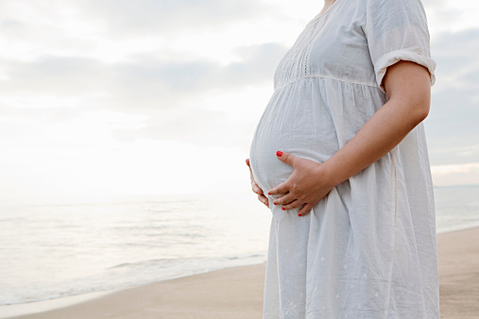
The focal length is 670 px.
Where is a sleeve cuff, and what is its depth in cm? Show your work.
Position in the image: (402, 57)
Edges: (374, 66), (434, 61)
Span in the image = √((434 − 374)² + (66 − 61)²) = 60 px
True span ≈ 13.5 cm
Depth = focal length × true span / span in the image = 670 × 13.5 / 60 = 150.8 cm
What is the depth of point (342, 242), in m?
1.55
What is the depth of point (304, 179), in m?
1.57
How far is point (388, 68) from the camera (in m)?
1.54
